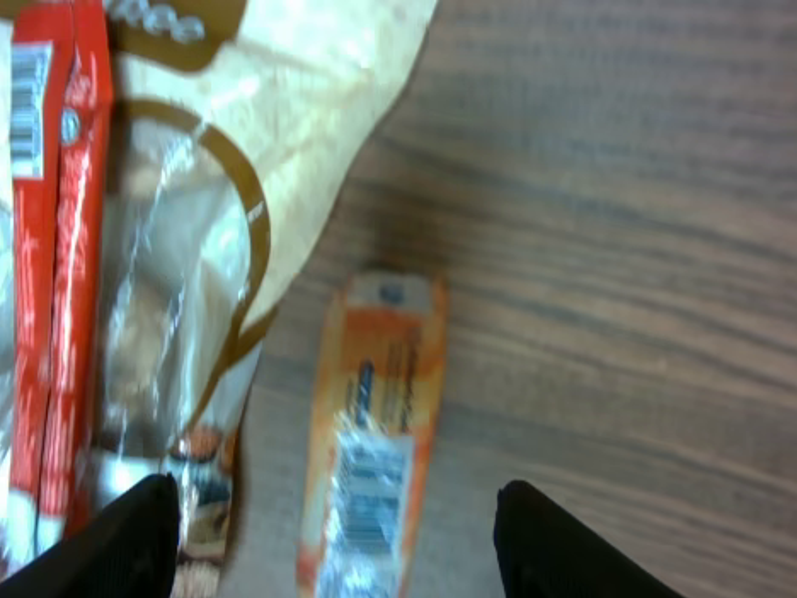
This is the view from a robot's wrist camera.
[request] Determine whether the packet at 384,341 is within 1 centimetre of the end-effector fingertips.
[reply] No
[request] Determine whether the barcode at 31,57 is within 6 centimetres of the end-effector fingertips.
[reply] No
